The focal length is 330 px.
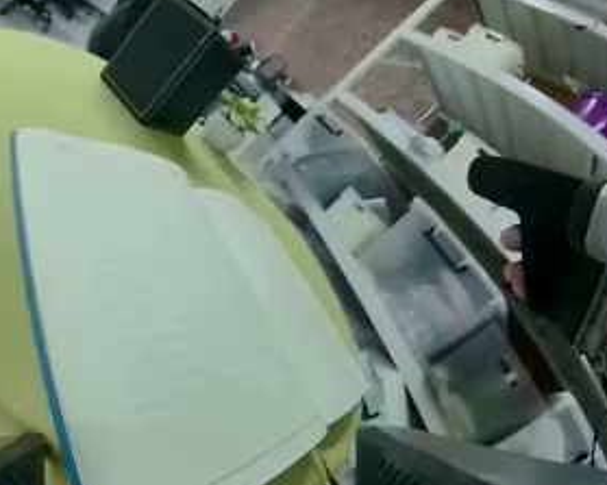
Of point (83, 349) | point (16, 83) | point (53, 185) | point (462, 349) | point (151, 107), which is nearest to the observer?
point (83, 349)

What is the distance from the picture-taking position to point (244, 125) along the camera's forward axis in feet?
1.459

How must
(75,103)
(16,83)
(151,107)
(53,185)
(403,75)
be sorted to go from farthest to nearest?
(403,75) > (151,107) > (75,103) > (16,83) > (53,185)

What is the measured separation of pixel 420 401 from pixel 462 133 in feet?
3.087

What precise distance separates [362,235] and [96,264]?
1.143m

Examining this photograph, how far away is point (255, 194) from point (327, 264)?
2.713 ft

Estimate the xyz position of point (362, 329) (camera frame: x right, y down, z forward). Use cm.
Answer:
(20.2, 28.5, 110.6)

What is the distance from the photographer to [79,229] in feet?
0.423

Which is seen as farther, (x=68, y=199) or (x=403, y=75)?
(x=403, y=75)

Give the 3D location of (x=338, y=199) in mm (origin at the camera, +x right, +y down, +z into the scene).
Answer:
(144, -177, 1392)

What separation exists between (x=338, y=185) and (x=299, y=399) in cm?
126.2

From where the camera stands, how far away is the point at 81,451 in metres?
0.072

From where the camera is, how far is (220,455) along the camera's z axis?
0.378 ft

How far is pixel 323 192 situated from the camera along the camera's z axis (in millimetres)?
1411

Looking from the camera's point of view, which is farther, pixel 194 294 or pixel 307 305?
pixel 307 305

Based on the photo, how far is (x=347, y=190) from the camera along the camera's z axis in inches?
53.89

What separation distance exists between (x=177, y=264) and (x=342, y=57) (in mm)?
3156

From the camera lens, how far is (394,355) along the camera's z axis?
3.209ft

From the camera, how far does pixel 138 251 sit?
0.153m

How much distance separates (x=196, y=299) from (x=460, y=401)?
0.901 m

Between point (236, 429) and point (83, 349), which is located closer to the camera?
point (83, 349)

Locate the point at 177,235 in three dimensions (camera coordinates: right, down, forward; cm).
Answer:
(-7.6, -0.5, 19.1)

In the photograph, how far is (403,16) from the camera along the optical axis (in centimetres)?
263.5
